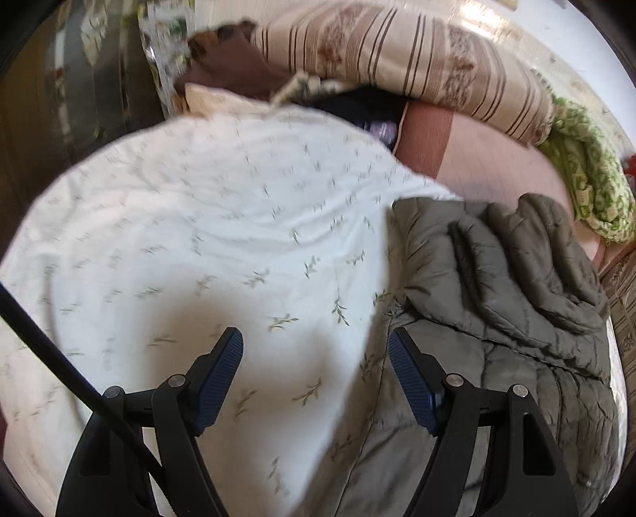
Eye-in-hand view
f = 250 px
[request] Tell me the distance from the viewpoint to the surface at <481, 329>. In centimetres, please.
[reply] 17.8
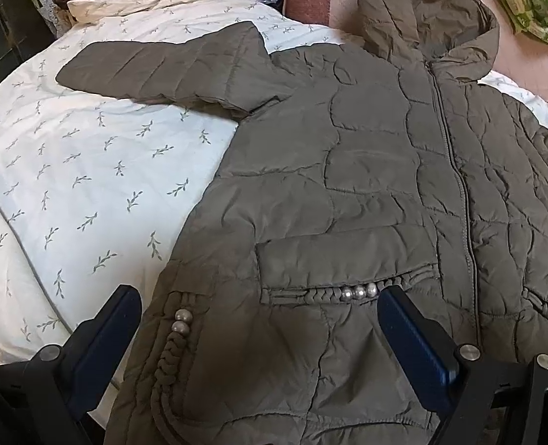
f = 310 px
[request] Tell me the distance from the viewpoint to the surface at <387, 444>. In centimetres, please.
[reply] 15.2
